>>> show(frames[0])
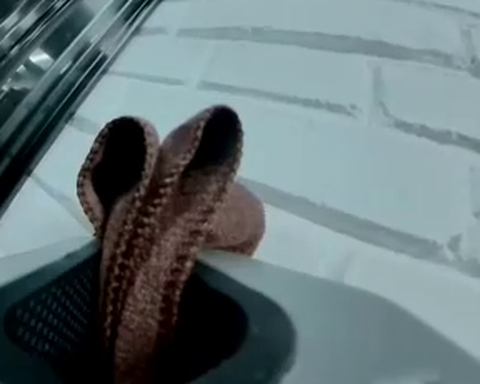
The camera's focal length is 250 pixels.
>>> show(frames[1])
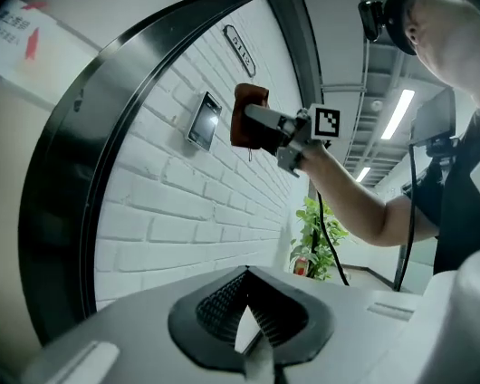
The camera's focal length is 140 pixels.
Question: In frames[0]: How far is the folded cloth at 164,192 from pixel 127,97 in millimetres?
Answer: 150mm.

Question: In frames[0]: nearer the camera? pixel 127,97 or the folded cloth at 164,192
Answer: The folded cloth at 164,192.

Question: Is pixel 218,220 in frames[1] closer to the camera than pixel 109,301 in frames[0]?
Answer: No.

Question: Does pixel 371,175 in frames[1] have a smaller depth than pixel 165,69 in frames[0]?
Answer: No.

